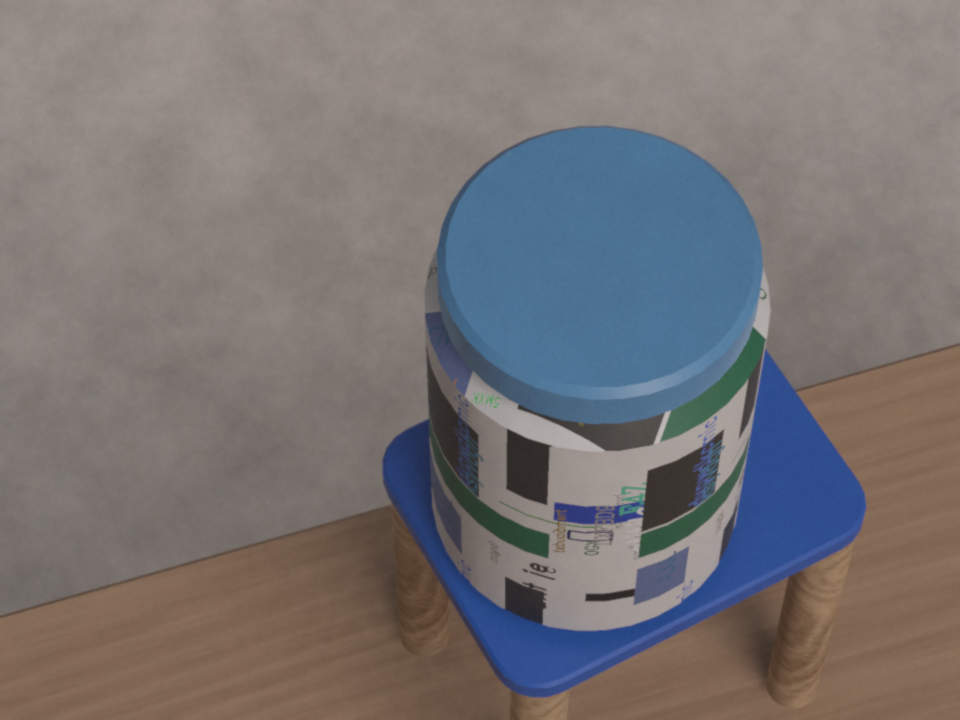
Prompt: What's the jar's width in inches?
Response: 3.1 inches.

